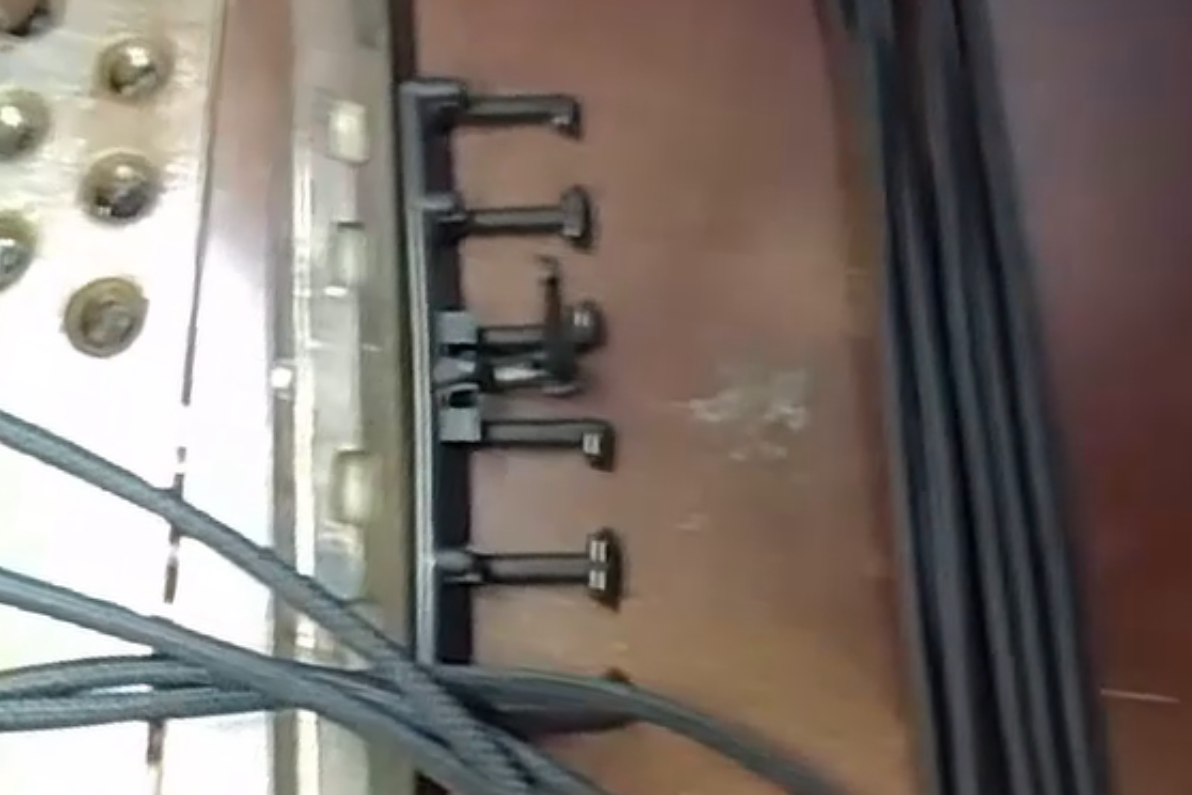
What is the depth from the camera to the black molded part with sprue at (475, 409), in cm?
22.0
